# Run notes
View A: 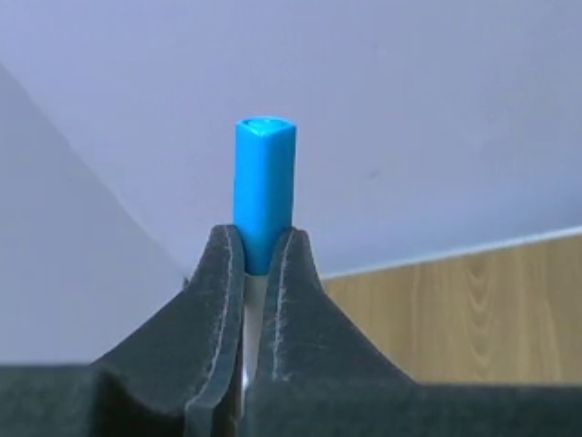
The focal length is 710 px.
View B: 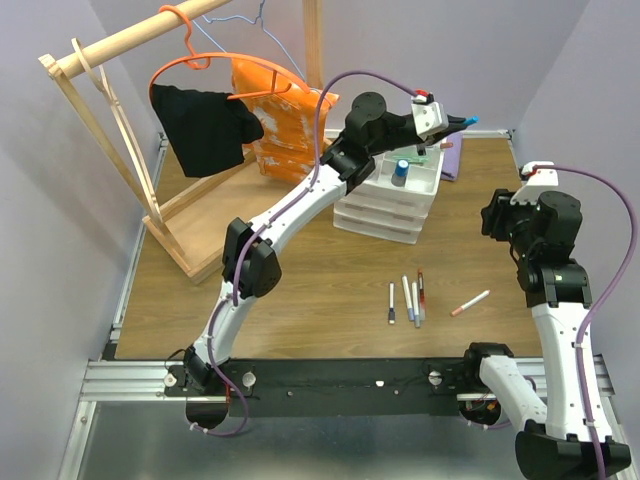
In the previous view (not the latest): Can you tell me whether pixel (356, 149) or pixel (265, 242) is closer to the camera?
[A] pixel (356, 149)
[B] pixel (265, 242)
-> B
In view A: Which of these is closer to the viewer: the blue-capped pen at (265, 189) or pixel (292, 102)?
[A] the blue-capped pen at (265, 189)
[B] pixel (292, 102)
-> A
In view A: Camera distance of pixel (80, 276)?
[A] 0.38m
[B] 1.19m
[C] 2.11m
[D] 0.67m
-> D
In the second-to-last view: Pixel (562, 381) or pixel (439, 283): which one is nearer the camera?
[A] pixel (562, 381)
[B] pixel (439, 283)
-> A
